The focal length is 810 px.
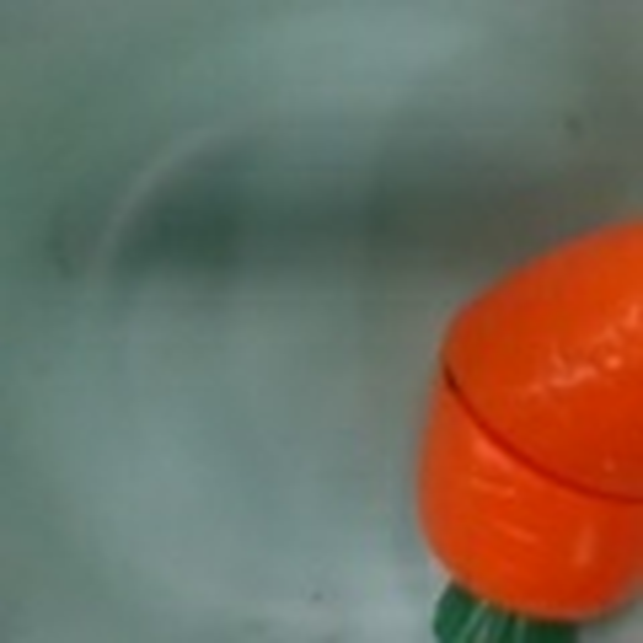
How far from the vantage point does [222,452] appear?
5.27 inches

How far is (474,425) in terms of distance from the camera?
0.102m

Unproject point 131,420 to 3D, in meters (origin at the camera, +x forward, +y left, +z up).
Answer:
(0.132, 0.035, -0.012)

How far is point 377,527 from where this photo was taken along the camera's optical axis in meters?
0.135

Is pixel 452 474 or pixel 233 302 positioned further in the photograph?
pixel 233 302

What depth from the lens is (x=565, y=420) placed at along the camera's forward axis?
9.7 cm

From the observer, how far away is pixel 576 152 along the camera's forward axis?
11.5 centimetres

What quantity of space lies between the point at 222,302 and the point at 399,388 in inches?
1.24

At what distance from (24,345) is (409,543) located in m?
0.069

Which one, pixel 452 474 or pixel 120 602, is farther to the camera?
pixel 120 602

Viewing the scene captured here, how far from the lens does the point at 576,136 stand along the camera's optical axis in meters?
0.114

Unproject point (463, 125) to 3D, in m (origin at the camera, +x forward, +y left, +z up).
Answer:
(0.116, -0.017, 0.032)

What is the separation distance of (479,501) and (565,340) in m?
0.024

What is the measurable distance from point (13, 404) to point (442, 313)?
0.068 m

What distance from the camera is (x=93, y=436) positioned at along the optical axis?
0.430 feet

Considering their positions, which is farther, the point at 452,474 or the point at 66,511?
the point at 66,511

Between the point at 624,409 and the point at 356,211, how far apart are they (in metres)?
0.051

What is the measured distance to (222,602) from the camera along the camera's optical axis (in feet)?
0.441

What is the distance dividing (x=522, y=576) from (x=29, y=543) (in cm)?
7.5

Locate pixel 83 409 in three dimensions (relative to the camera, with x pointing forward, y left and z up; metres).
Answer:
(0.130, 0.042, -0.010)

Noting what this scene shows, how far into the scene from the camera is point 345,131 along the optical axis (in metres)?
0.118
